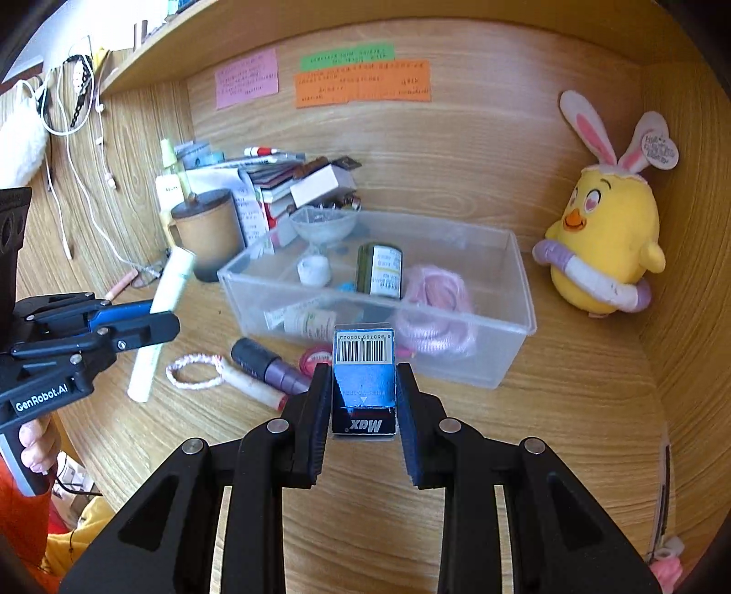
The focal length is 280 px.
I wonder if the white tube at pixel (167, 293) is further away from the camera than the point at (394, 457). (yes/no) no
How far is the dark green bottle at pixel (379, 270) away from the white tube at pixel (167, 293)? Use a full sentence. Going straight from the dark green bottle at pixel (379, 270) to the white tube at pixel (167, 293) covers 16.5 cm.
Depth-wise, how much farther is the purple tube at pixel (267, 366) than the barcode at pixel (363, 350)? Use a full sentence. Along the optical axis, the purple tube at pixel (267, 366) lies beyond the barcode at pixel (363, 350) by 9.6 cm.
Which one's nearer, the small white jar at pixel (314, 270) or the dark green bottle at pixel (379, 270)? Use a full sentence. Measured from the camera, the closer of the small white jar at pixel (314, 270) and the dark green bottle at pixel (379, 270) is the dark green bottle.
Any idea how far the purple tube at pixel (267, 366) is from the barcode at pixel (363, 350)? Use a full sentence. The distance separating the purple tube at pixel (267, 366) and the barcode at pixel (363, 350) is roughly 12.6 cm.
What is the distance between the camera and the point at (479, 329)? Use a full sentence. Judging by eye, the point at (479, 329) is 17.5 cm from the camera.
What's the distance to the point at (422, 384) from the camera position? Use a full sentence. Relative to the camera, the point at (422, 384) sits at a depth of 22.1 cm.
